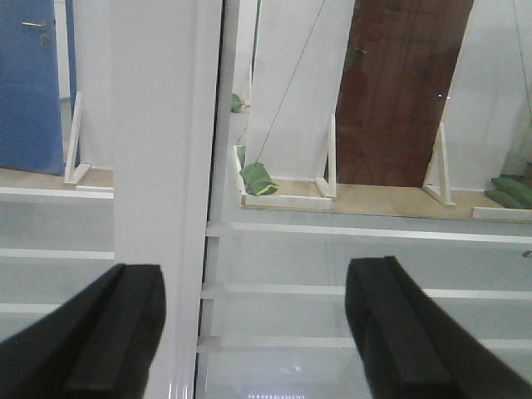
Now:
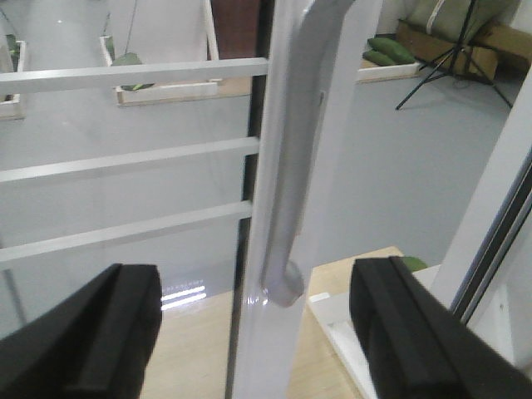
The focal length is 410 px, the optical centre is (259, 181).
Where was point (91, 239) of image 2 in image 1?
[281, 347]
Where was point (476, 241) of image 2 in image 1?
out of view
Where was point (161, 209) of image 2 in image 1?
[337, 334]
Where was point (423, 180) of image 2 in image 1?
out of view
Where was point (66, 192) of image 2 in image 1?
[276, 307]
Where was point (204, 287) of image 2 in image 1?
out of view
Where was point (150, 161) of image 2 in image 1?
[339, 294]
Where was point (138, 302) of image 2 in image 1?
on the gripper
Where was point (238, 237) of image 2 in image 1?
hidden
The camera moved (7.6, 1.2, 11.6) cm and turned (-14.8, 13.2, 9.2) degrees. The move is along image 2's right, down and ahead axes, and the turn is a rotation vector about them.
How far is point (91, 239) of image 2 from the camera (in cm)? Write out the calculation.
Same point in image 1: (281, 347)
Lens distortion: small
Corrected for the turn = (281, 347) rotated by (14.8, -13.2, -9.2) degrees = (204, 236)
Disparity in x = 204 − 91 = 113 px
Pixels from centre = 204 − 259 = -55 px
Depth = (focal length × move right − pixels from centre × move ahead) / disparity = (410 × 7.6 − (-55) × 11.6) / 113 = (3116 − (-638)) / 113 = 3754 / 113 = 33.2 cm
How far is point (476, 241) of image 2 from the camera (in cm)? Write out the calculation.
Same point in image 1: out of view, so can't triangulate
Depth by eye ≈ 66.9 cm
